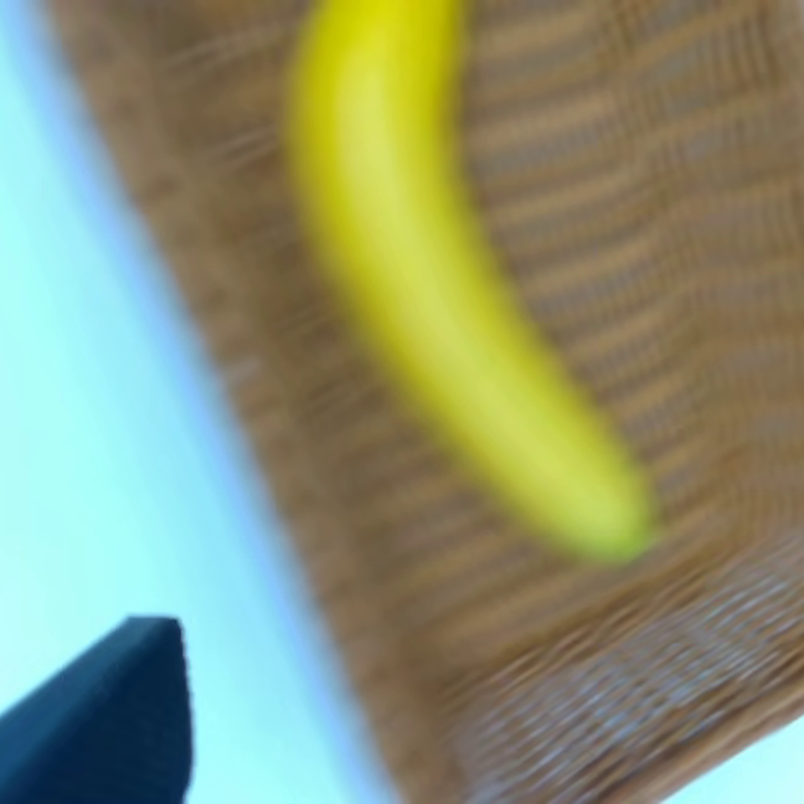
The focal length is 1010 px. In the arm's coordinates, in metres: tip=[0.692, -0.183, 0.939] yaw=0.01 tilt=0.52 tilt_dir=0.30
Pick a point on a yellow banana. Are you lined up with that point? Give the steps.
Yellow banana: at (387, 210)
Where the gripper would land: (230, 418)
Error right in the image ≈ 0.049 m
Error up in the image ≈ 0.045 m
Image right, in the arm's axes = (cos(yaw), sin(yaw)) = (cos(0.01), sin(0.01)) = (1.000, 0.010)
Image up, in the arm's axes = (-sin(yaw), cos(yaw)) = (-0.010, 1.000)
Move = error right · image right + error up · image up = 0.049 · (1.000, 0.010) + 0.045 · (-0.010, 1.000) = (0.049, 0.045) m
Target = tip + move = (0.692, -0.183) + (0.049, 0.045) = (0.741, -0.138) m
Length of the move = √(0.049² + 0.045²) = 0.067 m
Lined up (within 0.02 m)? 0.067 ≥ 0.02, so no
